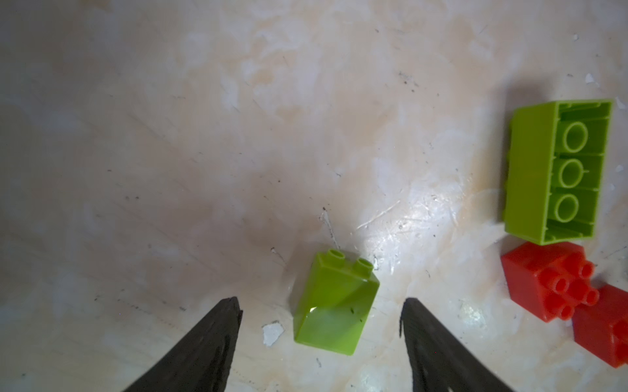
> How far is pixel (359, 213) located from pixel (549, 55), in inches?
5.1 inches
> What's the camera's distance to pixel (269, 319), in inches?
4.6 inches
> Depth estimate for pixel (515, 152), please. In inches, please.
4.6 inches
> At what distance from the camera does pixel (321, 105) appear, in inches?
4.1 inches
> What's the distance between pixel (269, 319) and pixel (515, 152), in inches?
6.1 inches
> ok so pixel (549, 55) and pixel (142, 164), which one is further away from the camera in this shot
pixel (549, 55)
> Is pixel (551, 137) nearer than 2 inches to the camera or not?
no
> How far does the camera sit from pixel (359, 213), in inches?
4.5 inches
